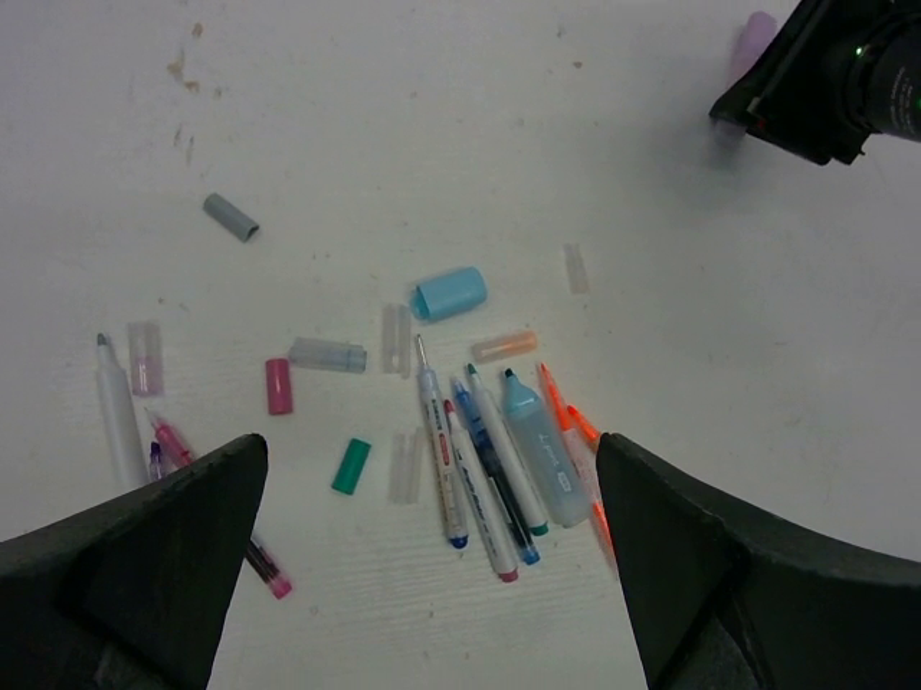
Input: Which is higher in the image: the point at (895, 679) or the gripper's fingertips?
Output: the gripper's fingertips
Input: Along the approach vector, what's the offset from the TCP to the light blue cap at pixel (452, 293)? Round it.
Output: 0.17 m
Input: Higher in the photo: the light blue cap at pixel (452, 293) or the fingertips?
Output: the light blue cap at pixel (452, 293)
